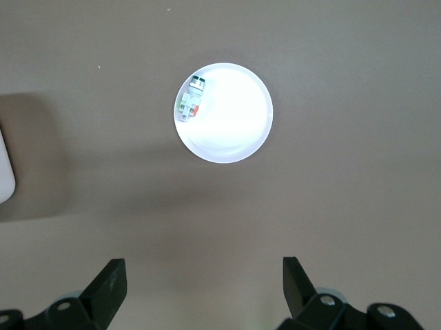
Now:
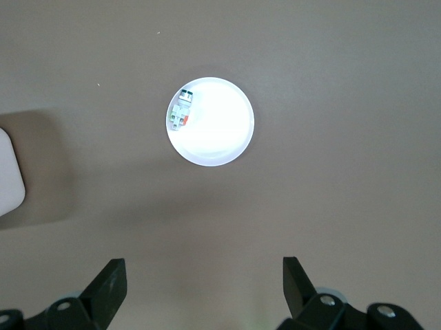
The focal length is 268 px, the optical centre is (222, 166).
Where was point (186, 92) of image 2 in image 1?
[198, 79]
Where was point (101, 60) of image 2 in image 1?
[103, 39]
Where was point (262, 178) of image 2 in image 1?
[277, 178]
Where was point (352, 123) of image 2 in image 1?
[381, 121]
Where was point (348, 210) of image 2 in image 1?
[369, 216]
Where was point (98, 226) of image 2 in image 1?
[96, 224]
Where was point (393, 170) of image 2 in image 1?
[422, 175]
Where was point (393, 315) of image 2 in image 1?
on the gripper
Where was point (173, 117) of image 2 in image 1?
[182, 106]
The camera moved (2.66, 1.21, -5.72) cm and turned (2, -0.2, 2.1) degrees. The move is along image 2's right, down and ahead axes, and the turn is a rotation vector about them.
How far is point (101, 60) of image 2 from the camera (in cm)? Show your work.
Same point in image 1: (103, 39)
Lens distortion: small
With the camera's turn undone = (103, 39) rotated by (-2, 0.2, -2.1) degrees = (102, 55)
Shift in y = 55 - 60 = -5 px, too small to triangulate
Depth ≈ 55.6 cm
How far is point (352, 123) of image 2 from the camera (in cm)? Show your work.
Same point in image 1: (381, 121)
Lens distortion: small
With the camera's turn undone = (381, 121) rotated by (-2, 0.2, -2.1) degrees = (380, 125)
Shift in x = 380 - 352 = 28 px
Pixels from centre = 380 - 222 = 158 px
Depth = (focal length * move right - pixels from centre * move ahead) / shift = (268 * 2.66 - 158 * (-5.72)) / 28 = (712.88 - (-903.76)) / 28 = 1616.64 / 28 = 57.7 cm
